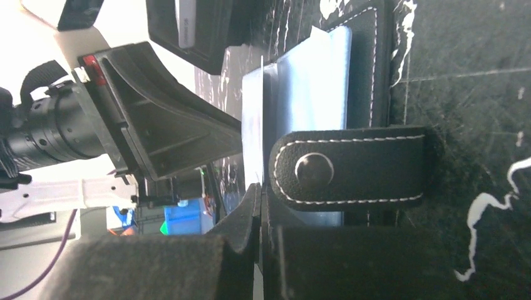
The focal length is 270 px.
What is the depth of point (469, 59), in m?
0.064
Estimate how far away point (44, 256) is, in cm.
234.8
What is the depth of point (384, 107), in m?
0.088
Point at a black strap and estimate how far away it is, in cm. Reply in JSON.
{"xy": [342, 170], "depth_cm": 7.5}
